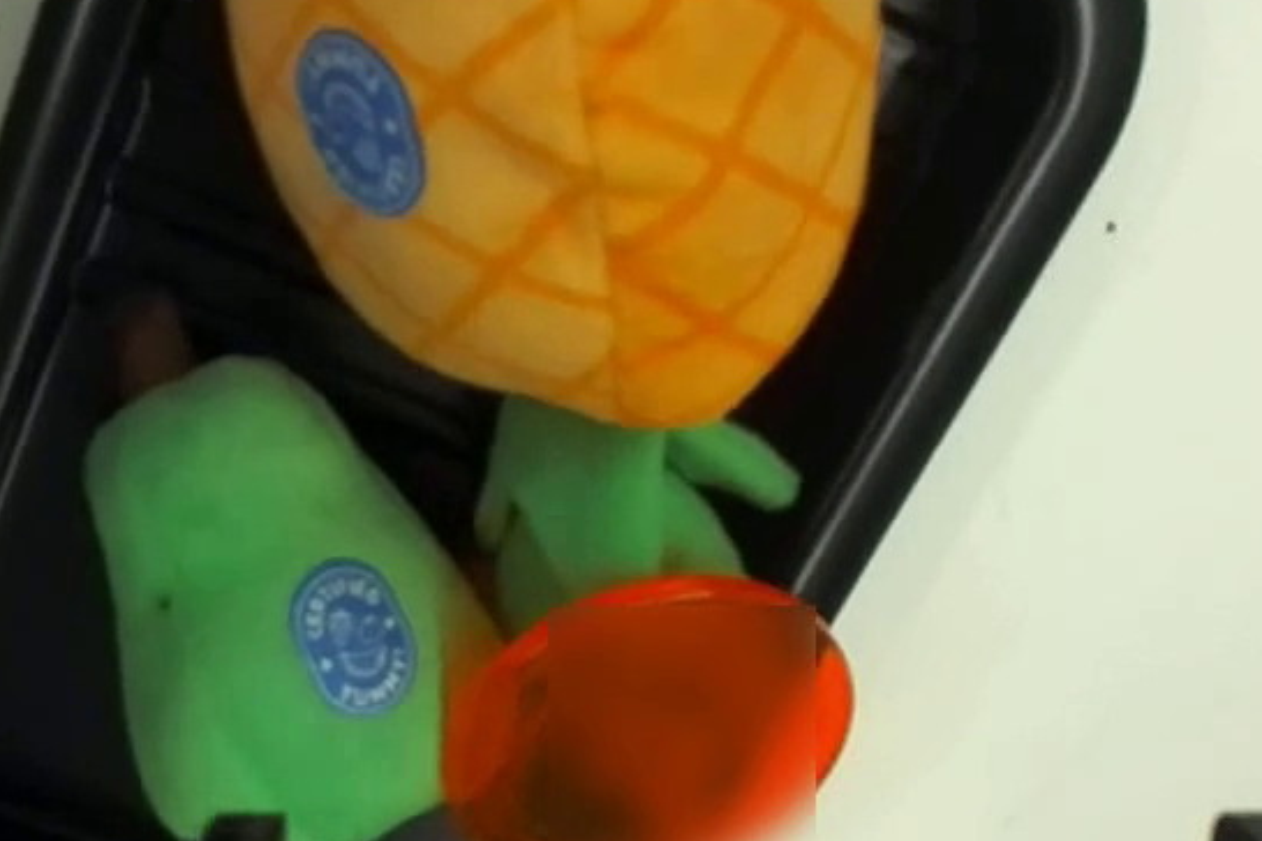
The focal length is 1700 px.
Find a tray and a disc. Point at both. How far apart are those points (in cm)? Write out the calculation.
Tray: pixel (1078, 95), depth ≈ 25.2 cm
Disc: pixel (632, 742), depth ≈ 26.7 cm
Offset across the image ≈ 11.6 cm
Depth offset = 26.7 − 25.2 = 1.5 cm
Distance = √(offset across the image² + depth offset²) = √(11.6² + 1.5²) = 11.7 cm
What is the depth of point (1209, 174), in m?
0.29
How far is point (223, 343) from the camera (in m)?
0.29
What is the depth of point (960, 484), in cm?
30.9
